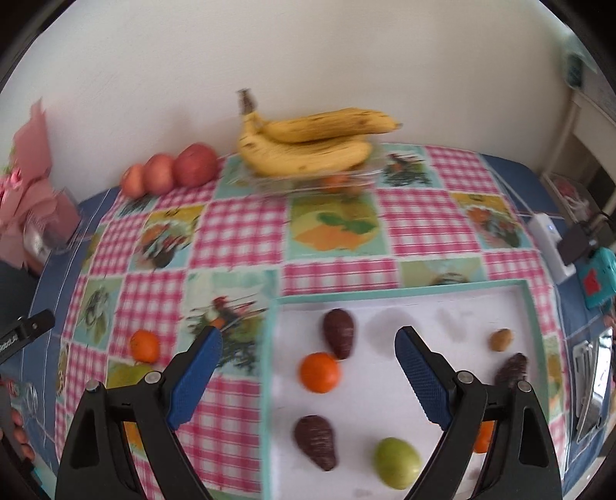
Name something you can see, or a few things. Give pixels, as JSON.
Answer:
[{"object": "white tray", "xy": [516, 296]}]

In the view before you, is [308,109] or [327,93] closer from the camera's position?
[327,93]

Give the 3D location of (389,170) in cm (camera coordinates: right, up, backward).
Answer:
(13.1, 14.8, -33.9)

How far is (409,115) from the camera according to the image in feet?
1.085

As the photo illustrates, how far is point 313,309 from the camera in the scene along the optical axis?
229mm

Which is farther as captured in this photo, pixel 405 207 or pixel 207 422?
pixel 405 207

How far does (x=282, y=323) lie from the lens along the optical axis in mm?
227

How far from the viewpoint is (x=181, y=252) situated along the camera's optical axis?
286 millimetres

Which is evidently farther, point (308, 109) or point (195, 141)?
point (195, 141)

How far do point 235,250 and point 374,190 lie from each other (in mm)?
207

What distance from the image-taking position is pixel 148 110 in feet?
0.990

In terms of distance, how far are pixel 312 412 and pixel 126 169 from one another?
0.596 meters

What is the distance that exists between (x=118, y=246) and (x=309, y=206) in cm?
33.3

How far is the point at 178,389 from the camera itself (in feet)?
0.209

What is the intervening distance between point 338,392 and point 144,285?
277 mm

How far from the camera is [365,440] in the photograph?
0.162m

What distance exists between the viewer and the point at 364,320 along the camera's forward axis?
0.724ft

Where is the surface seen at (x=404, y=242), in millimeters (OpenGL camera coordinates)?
(113, 26, -258)
